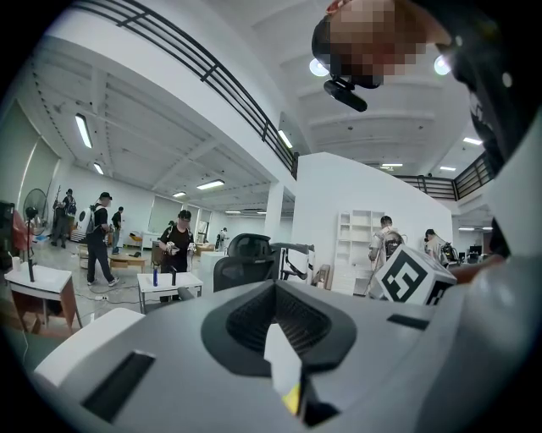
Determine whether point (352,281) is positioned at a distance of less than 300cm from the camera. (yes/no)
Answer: Yes.
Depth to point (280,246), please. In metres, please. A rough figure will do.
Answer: About 1.88m.
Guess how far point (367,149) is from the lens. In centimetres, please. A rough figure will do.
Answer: About 461cm.
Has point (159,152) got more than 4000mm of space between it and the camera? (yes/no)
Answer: No.
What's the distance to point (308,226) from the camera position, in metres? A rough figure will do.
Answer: About 2.94m.
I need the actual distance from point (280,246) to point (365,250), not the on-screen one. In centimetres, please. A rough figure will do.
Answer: About 176cm.
